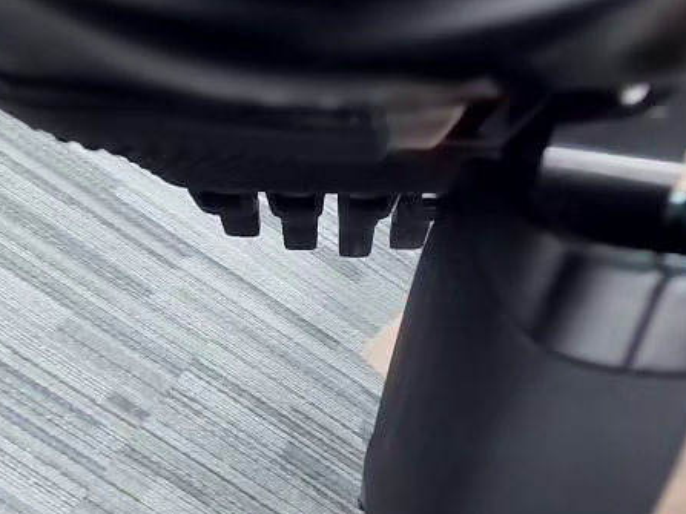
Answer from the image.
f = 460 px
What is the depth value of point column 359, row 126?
Its depth is about 5.4 cm.
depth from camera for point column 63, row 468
The depth is 45.9 cm.
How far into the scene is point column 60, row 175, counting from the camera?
Close to 62.8 cm.
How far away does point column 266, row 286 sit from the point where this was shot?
Somewhere near 65.3 cm.
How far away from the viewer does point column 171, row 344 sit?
It's about 56.3 cm away.
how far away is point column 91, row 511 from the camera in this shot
Roughly 44.8 cm from the viewpoint.
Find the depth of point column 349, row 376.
It's 62.4 cm away.
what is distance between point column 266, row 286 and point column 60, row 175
They're about 31.5 cm apart.
